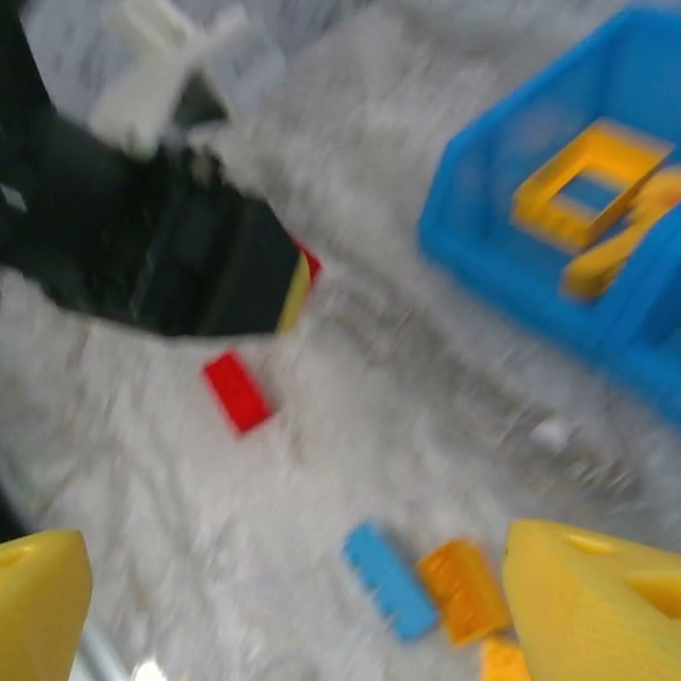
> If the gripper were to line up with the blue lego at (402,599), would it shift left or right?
right
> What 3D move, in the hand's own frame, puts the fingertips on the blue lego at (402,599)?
2.4 inches to the right; 7.1 inches down; 5.5 inches forward
